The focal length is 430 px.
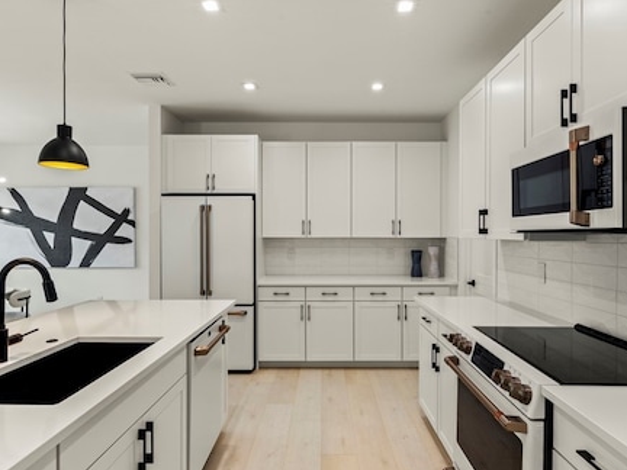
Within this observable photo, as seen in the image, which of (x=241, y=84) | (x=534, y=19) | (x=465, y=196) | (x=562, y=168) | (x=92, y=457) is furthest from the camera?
(x=241, y=84)

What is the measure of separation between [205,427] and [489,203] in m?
2.07

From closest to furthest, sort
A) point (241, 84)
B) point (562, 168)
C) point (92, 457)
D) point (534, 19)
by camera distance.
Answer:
point (92, 457), point (562, 168), point (534, 19), point (241, 84)

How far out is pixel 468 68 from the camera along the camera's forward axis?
128 inches

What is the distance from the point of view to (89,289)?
6.18 m

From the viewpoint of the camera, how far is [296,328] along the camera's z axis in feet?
14.0

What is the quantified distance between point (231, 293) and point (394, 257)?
185 cm

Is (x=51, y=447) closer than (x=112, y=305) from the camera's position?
Yes

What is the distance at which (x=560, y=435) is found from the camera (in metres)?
1.26

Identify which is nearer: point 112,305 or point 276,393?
point 112,305

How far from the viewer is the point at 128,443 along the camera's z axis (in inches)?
57.3

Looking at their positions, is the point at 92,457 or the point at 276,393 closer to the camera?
the point at 92,457

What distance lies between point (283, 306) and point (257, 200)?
1.10 meters

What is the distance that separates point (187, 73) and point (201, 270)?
180 centimetres

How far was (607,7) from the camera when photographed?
4.80 ft

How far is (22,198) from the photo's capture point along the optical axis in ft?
20.1

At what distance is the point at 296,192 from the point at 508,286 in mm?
2333

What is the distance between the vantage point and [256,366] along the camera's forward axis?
4.25 meters

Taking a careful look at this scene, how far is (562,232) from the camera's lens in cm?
179

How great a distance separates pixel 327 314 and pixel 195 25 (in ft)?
9.12

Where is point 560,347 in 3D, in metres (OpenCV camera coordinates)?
(1.04, 0.47, 1.77)

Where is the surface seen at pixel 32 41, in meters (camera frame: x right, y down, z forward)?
(-1.86, -1.29, 2.88)

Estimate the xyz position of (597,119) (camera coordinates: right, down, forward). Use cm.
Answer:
(95, -39, 141)
